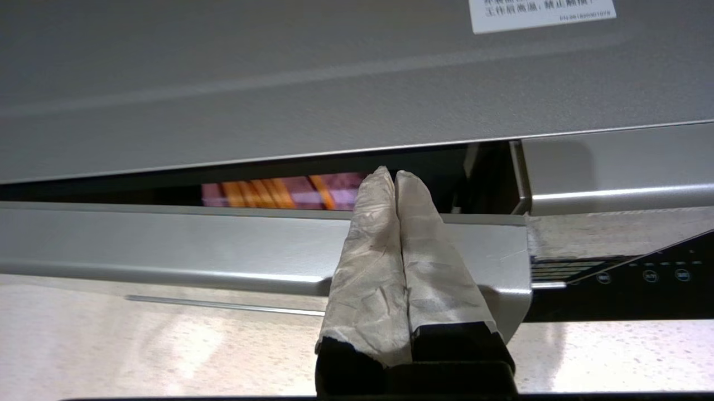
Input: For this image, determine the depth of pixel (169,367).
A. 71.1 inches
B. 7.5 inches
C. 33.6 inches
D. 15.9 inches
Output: D
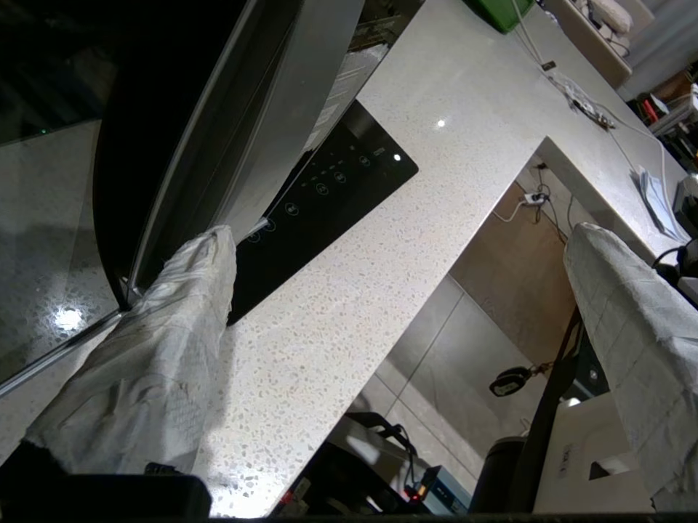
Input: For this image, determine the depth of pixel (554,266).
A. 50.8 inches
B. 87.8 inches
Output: B
